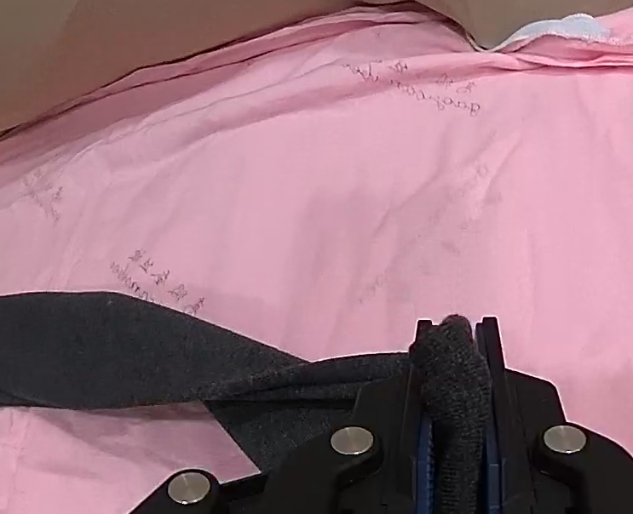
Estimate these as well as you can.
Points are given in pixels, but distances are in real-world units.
### Compute the norm of the vector from point [134, 223] to point [176, 278].
0.062 m

### How far into the scene is the pink sheet at [627, 215], counting from the camera?
0.211 m

